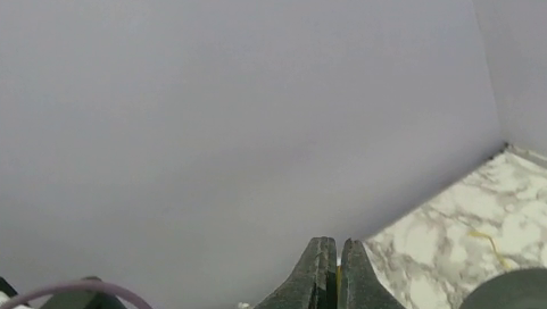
Prompt: Estimate the distance that separates the spot at pixel (222, 301) and the spot at pixel (172, 228).
[1] 8 centimetres
[2] 18 centimetres
[3] 12 centimetres
[4] 26 centimetres
Response: 2

Prompt: Can you see whether the spot at pixel (85, 172) or the spot at pixel (188, 308) is farther from the camera?
[1] the spot at pixel (85, 172)
[2] the spot at pixel (188, 308)
Response: 2

Prompt: Please determine how far apart the spot at pixel (188, 308) and the spot at pixel (336, 101) are.
[1] 45 centimetres
[2] 23 centimetres
Response: 1

Prompt: Checking: how far is the spot at pixel (40, 32) from the spot at pixel (452, 233)?
[1] 69 centimetres
[2] 209 centimetres
[3] 40 centimetres
[4] 121 centimetres
Response: 1

Prompt: How do the spot at pixel (40, 32) and the spot at pixel (452, 233) compare, which is closer to the camera?
[1] the spot at pixel (452, 233)
[2] the spot at pixel (40, 32)
Response: 2

Prompt: What depth does the camera see the spot at pixel (336, 101) at?
[1] 28 centimetres
[2] 87 centimetres
[3] 16 centimetres
[4] 49 centimetres
Response: 2

